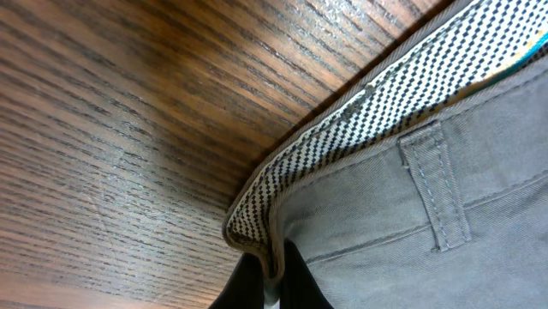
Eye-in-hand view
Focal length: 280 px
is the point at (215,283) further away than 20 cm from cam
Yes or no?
no
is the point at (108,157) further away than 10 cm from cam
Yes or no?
no
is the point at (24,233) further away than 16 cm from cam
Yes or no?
no
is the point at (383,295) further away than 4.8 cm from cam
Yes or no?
yes
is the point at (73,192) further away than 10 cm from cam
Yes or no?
no
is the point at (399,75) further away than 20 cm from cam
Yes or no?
no
